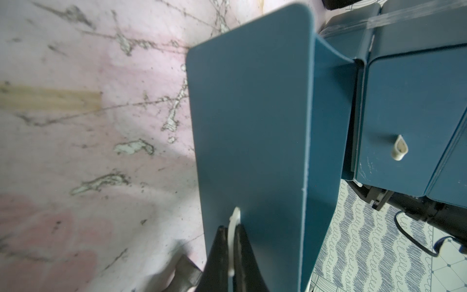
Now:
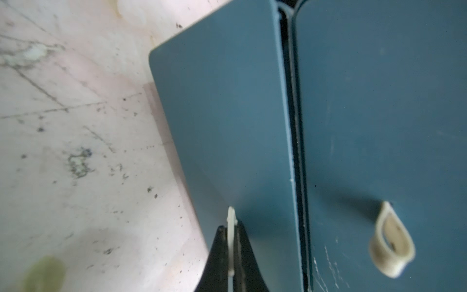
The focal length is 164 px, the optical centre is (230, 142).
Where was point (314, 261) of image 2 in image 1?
[361, 155]
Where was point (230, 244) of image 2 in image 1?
on the gripper
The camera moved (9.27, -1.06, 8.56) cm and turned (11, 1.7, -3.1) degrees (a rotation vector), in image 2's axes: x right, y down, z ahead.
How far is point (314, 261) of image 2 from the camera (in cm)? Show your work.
Same point in image 1: (361, 155)
Lens distortion: small, but non-square pixels can throw off triangulation
Depth: about 10.0 cm
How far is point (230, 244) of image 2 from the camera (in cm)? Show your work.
Same point in image 1: it moves with the camera, so can't triangulate
Depth: about 7.9 cm
